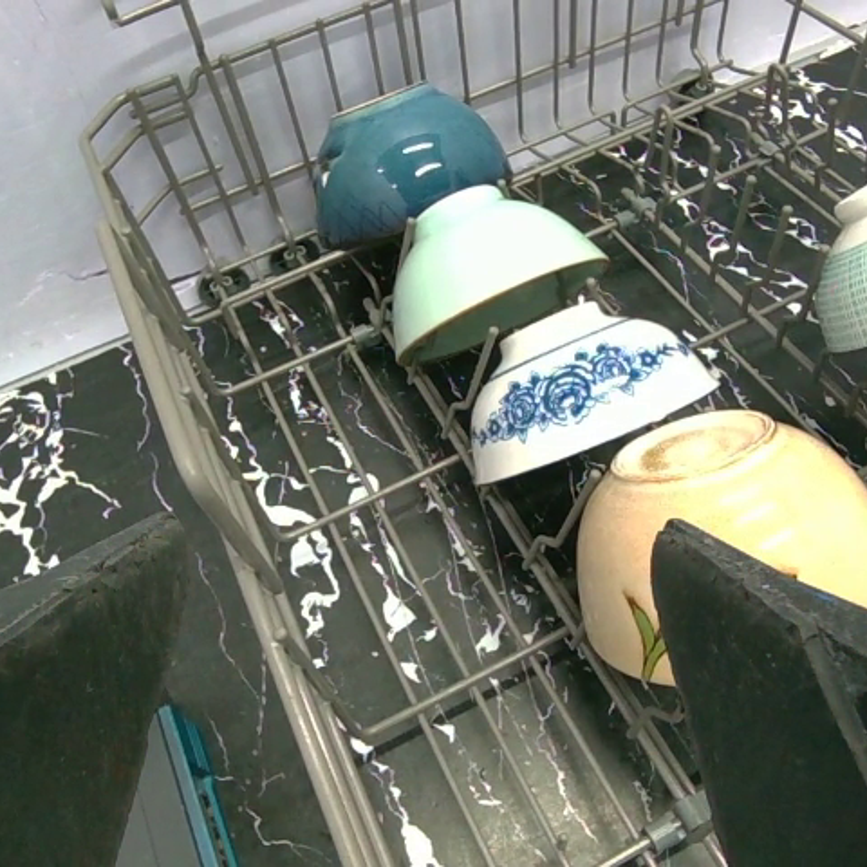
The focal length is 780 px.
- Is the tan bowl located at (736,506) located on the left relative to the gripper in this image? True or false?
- false
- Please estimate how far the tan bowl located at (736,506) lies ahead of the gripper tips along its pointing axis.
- 0.061 meters from the fingertips.
